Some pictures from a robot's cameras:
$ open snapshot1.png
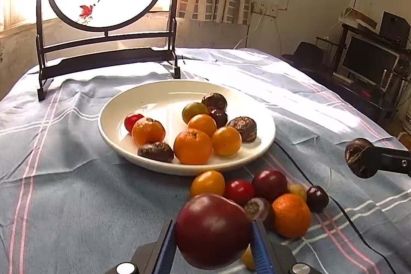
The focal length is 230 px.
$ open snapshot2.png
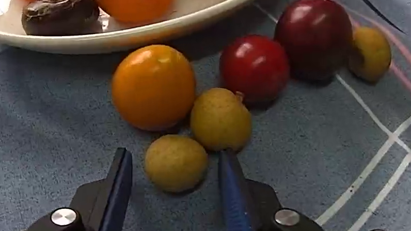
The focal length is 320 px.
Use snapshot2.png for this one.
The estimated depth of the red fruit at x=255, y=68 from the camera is 5 inches.
